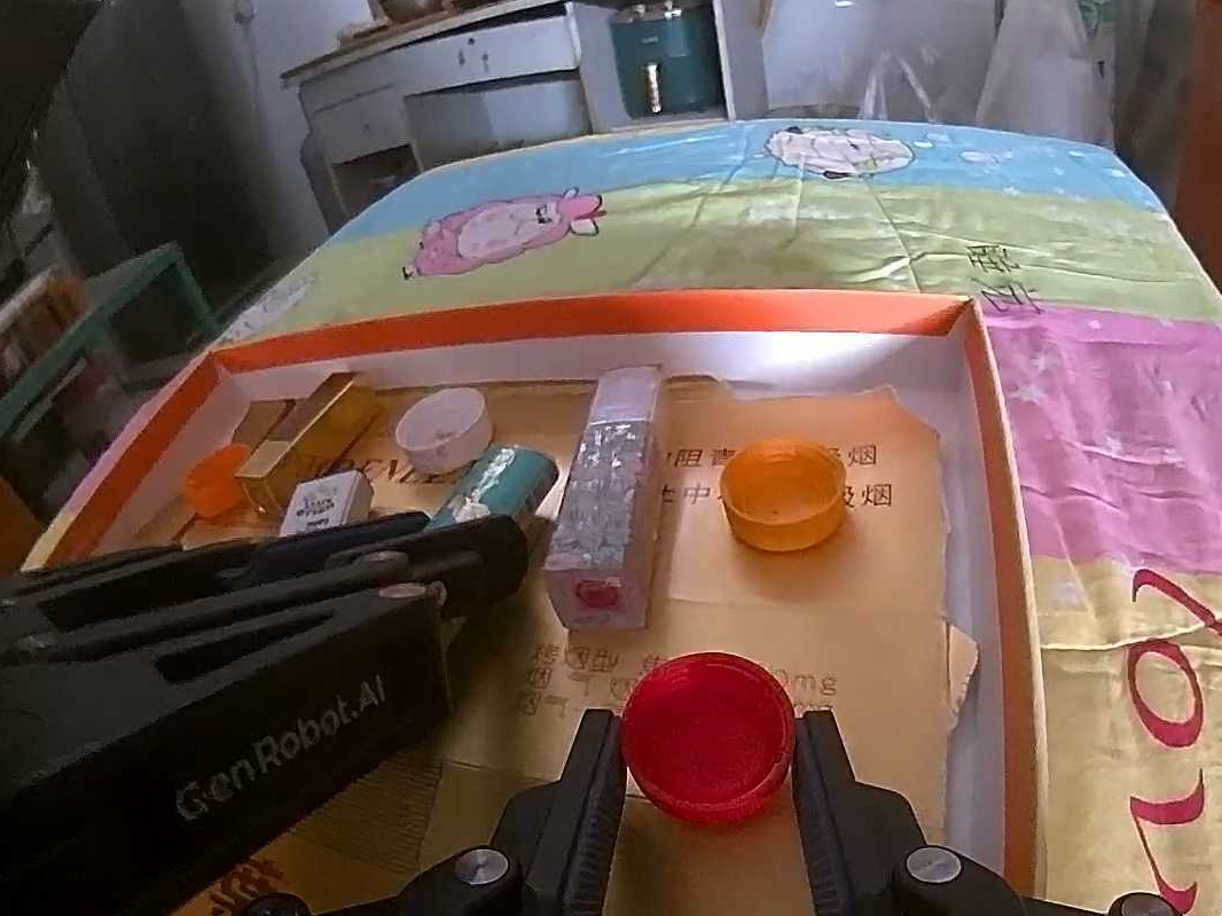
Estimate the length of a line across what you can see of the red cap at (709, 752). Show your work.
True size ≈ 3.1 cm
Edge pixels: (709, 652), (709, 826)
Apparent size = 826 - 652 = 174 px
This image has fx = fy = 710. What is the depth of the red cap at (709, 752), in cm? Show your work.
Depth = focal length · true size / apparent size = 710 · 3.1 / 174 = 12.6 cm
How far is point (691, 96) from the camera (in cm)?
137.7
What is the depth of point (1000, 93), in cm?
104.8
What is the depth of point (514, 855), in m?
0.078
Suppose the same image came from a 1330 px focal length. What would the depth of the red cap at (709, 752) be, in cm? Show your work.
Depth = focal length · true size / apparent size = 1330 · 3.1 / 174 = 23.7 cm
